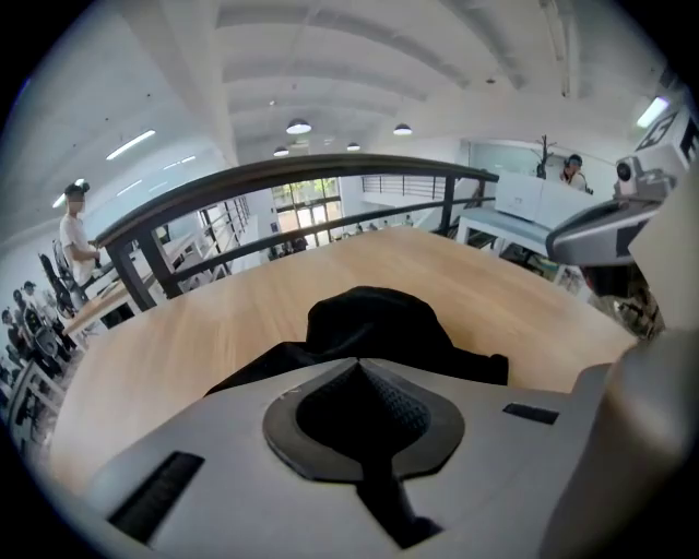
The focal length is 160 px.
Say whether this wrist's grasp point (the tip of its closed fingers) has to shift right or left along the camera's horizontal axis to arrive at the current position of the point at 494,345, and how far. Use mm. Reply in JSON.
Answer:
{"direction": "right", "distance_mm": 173}

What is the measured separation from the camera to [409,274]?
320 millimetres

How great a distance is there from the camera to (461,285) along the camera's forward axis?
0.906 ft

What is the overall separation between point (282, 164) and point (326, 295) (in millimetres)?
403

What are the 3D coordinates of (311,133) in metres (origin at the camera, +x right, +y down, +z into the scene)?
(-1.528, -5.227, 4.854)

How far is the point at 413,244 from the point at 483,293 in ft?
0.79

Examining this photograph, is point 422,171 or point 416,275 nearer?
point 416,275

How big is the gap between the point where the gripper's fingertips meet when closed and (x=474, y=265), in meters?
0.35

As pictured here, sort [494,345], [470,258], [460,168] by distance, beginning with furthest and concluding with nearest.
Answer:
[460,168] > [470,258] > [494,345]

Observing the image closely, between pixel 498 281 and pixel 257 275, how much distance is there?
1.755 feet

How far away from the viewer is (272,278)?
0.35m

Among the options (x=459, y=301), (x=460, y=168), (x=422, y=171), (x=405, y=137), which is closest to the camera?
(x=459, y=301)

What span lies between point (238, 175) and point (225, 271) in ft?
5.03

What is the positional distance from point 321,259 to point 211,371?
31.7cm

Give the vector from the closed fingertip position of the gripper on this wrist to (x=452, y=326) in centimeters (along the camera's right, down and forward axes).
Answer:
(12.8, 1.6, 9.4)

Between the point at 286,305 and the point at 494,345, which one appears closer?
the point at 494,345

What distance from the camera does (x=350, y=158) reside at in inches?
19.14

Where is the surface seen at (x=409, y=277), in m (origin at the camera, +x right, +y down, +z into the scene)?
(0.107, 0.002, 0.313)

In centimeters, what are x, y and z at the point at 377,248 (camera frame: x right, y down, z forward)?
(6.3, -7.6, 43.7)

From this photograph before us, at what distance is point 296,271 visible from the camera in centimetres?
36.6

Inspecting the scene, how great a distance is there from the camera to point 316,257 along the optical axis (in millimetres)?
422

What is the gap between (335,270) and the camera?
1.174 feet

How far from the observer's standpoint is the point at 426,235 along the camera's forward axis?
50.6 cm

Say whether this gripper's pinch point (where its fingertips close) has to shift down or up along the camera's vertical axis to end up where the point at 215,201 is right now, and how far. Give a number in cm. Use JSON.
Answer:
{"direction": "up", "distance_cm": 25.9}

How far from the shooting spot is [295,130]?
9.552 feet

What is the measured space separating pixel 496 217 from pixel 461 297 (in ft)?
3.08
